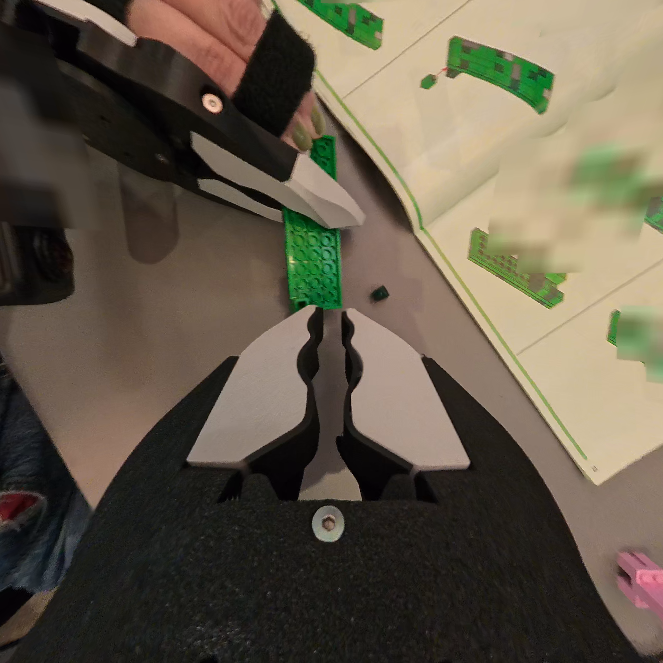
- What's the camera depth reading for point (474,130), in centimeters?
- 15.8 cm.
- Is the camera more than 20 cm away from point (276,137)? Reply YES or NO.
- NO.
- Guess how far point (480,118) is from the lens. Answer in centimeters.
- 15.7 cm.
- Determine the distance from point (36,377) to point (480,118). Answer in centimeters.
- 34.8 cm.
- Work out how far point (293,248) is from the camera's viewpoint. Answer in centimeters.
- 15.6 cm.
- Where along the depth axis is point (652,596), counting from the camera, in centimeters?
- 16.5 cm.
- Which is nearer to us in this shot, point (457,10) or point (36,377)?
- Point (457,10).
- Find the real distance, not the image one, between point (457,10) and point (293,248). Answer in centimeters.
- 17.1 cm.
